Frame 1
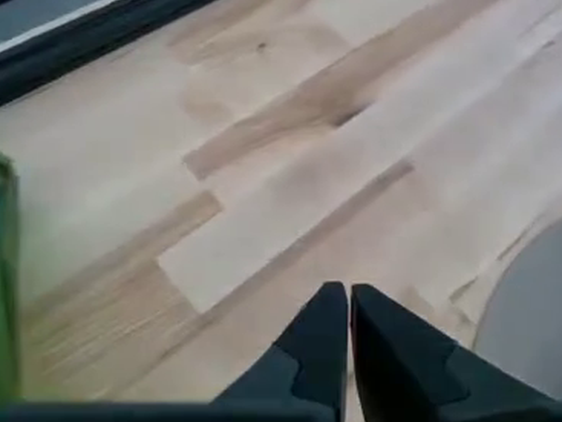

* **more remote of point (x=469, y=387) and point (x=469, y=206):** point (x=469, y=206)
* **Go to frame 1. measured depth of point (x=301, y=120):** 348 mm
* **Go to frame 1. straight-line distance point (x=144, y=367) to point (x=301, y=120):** 188 mm
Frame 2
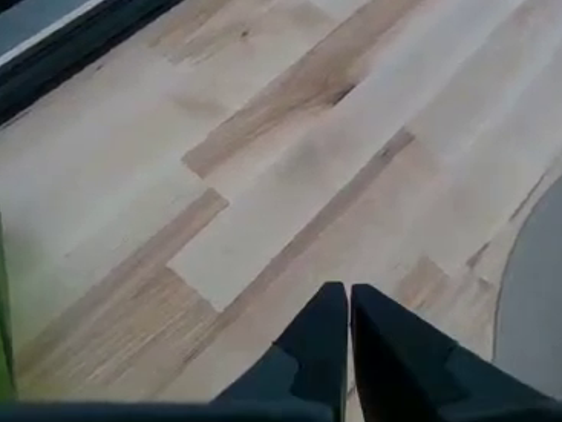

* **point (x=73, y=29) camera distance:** 340 mm
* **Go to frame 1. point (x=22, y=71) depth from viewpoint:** 322 mm
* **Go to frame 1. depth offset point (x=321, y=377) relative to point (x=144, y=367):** -203 mm
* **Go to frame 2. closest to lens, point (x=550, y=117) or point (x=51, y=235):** point (x=51, y=235)
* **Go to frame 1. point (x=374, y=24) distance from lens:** 397 mm
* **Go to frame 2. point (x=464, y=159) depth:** 332 mm
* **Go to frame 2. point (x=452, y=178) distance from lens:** 325 mm
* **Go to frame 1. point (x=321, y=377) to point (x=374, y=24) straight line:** 381 mm
